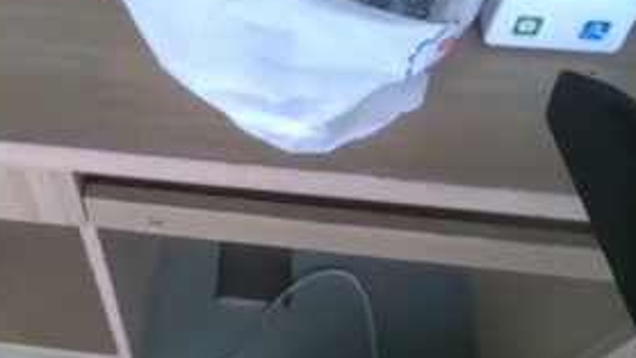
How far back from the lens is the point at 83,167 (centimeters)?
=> Estimated at 47.6 centimeters.
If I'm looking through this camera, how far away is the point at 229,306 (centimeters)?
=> Roughly 116.4 centimeters.
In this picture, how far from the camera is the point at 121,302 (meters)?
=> Close to 0.842 meters.
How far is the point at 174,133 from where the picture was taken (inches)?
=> Roughly 18.9 inches from the viewpoint.
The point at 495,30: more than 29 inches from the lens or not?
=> No
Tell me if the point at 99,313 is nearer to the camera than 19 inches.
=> No
